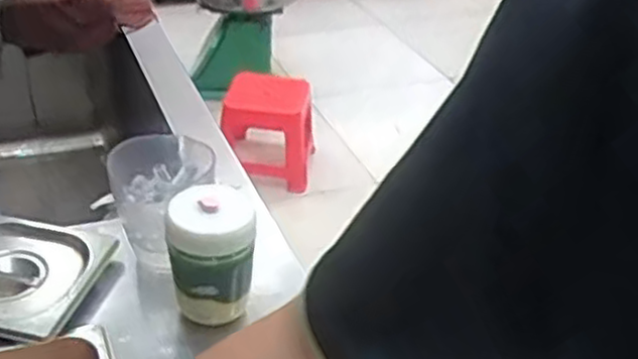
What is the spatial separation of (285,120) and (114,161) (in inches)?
61.75

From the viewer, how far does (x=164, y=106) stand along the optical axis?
1.448 m

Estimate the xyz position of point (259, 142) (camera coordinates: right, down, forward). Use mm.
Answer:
(-191, -117, 2461)

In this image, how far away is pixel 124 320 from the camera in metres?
0.729

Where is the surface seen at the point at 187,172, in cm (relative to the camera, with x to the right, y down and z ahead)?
(-13.4, -0.7, 78.0)

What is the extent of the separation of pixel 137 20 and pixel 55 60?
163 mm

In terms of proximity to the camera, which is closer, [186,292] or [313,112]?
[186,292]

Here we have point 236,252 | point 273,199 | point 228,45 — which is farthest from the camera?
point 228,45

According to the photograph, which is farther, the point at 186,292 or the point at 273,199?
the point at 273,199

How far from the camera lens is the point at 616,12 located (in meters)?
0.215

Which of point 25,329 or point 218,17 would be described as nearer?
point 25,329

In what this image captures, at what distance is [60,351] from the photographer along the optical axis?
2.206ft

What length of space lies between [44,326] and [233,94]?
4.901ft

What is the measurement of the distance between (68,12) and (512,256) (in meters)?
1.339

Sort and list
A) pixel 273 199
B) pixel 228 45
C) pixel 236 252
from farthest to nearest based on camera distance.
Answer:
pixel 228 45, pixel 273 199, pixel 236 252

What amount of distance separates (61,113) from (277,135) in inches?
45.58

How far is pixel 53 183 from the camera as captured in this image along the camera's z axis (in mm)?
1481

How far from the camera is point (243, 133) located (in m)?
2.369

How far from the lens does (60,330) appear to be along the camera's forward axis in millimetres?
679

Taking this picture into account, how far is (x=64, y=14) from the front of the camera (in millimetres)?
1434

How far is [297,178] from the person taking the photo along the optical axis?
93.07 inches

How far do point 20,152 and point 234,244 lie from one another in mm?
938

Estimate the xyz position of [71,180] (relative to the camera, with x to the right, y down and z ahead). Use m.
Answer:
(-0.487, 0.001, 1.490)
